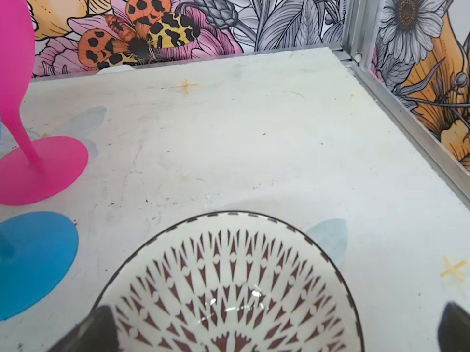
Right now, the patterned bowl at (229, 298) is 97 mm from the gripper tips.
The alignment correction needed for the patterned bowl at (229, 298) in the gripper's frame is 24 mm to the left and 69 mm down.
